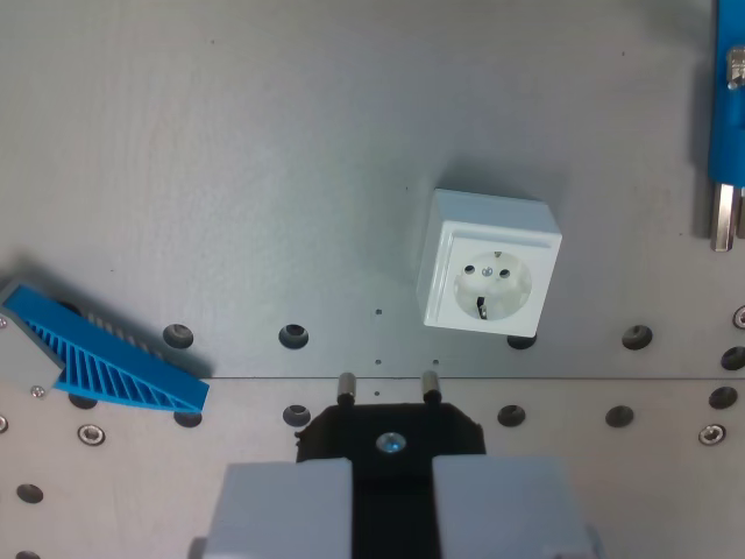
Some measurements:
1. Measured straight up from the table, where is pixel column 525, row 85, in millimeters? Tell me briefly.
Its height is 0 mm.
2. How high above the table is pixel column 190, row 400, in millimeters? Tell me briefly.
It's 28 mm up.
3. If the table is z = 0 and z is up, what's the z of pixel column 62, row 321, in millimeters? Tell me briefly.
Its height is 18 mm.
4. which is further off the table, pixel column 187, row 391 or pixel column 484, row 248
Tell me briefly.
Pixel column 484, row 248 is higher.
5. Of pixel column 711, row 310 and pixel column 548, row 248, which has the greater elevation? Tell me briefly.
It's pixel column 548, row 248.
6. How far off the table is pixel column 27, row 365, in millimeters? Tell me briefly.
It's 38 mm up.
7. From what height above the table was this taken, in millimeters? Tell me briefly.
It's 369 mm up.
